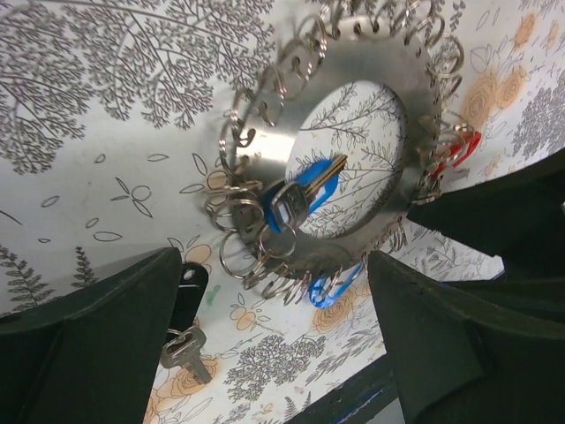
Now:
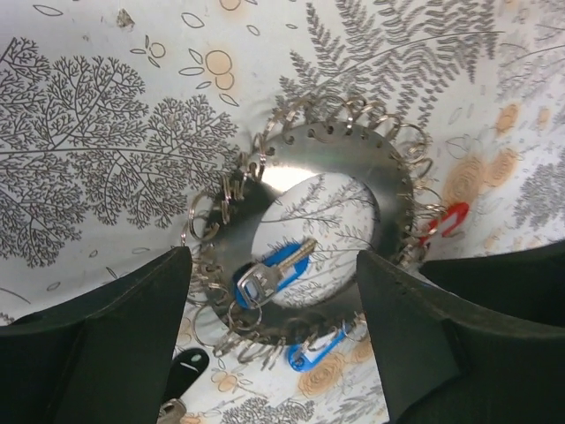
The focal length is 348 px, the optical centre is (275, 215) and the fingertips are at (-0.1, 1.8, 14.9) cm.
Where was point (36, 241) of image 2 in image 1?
[25, 136]
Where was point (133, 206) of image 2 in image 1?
[149, 95]
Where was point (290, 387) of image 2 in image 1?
[306, 323]
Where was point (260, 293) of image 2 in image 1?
[293, 217]
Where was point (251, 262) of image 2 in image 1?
[284, 180]
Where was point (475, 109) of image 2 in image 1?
[500, 14]
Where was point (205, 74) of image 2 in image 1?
out of view
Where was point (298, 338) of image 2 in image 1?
[322, 273]
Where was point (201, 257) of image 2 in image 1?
[238, 169]
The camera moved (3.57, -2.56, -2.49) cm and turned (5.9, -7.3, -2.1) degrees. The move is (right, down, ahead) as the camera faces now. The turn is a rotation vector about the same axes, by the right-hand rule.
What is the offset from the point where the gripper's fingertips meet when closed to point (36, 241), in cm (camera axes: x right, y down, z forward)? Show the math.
In image 1: (25, 136)
Lens distortion: small
Without the rotation = (25, 136) rotated by (-5.9, 7.3, 2.1) degrees = (93, 170)
Disparity in y = 170 - 241 = -71 px
Pixels from centre = 170 - 215 = -45 px
Depth = (focal length * move down - pixels from centre * move ahead) / disparity = (348 * (-2.56) - (-45) * (-2.49)) / (-71) = (-890.88 - 112.05) / (-71) = -1002.93 / (-71) = 14.1 cm
Right of the camera = (x - centre x) * depth / focal length = (36 - 275) * 14.1 / 348 = -9.7 cm
Down from the camera = (y - centre y) * depth / focal length = (241 - 215) * 14.1 / 348 = 1.1 cm
From the fingertips = (right, down, depth) - fingertips = (-9.7, 1.1, 14.1) - (-0.1, 1.8, 14.9) = (-9.6, -0.7, -0.8) cm
Between the fingers? no
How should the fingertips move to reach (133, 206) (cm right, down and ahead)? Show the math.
In image 1: (149, 95)
Lens distortion: small
Without the rotation = (149, 95) rotated by (-5.9, 7.3, 2.1) degrees = (204, 134)
Disparity in y = 134 - 206 = -72 px
Pixels from centre = 134 - 215 = -81 px
Depth = (focal length * move down - pixels from centre * move ahead) / disparity = (348 * (-2.56) - (-81) * (-2.49)) / (-72) = (-890.88 - 201.69) / (-72) = -1092.57 / (-72) = 15.2 cm
Right of the camera = (x - centre x) * depth / focal length = (133 - 275) * 15.2 / 348 = -6.2 cm
Down from the camera = (y - centre y) * depth / focal length = (206 - 215) * 15.2 / 348 = -0.4 cm
From the fingertips = (right, down, depth) - fingertips = (-6.2, -0.4, 15.2) - (-0.1, 1.8, 14.9) = (-6.1, -2.2, 0.3) cm
Between the fingers? no
